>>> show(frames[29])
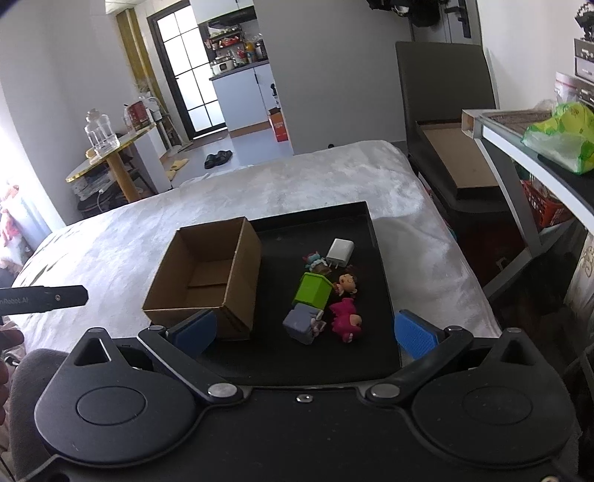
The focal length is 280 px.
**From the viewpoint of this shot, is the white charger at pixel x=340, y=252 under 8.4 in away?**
No

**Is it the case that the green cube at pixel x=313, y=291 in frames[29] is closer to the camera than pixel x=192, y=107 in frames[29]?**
Yes

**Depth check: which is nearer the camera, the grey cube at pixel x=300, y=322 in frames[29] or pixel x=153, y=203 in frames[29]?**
The grey cube at pixel x=300, y=322 in frames[29]

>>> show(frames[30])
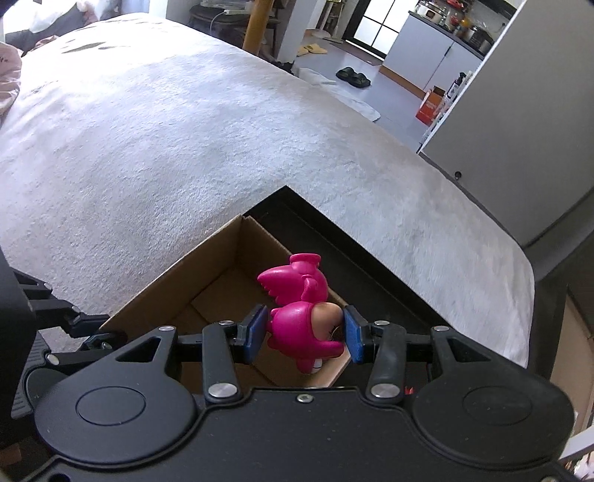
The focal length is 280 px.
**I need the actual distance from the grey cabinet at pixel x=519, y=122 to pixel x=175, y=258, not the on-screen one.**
~59.2 in

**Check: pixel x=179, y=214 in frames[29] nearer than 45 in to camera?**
Yes

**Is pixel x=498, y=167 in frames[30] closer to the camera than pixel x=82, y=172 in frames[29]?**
No

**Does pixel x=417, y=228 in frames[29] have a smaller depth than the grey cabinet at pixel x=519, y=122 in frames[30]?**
Yes

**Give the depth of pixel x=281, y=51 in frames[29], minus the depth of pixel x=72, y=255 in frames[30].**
42.2 in

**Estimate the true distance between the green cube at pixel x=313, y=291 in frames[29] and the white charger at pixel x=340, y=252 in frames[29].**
~4.0 in

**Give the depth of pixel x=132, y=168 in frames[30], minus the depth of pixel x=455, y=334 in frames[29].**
9.9 in

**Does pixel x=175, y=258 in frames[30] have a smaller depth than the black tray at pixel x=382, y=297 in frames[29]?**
Yes

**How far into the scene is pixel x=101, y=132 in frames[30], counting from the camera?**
~13.9 in

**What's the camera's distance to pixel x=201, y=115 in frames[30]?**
~17.3 in

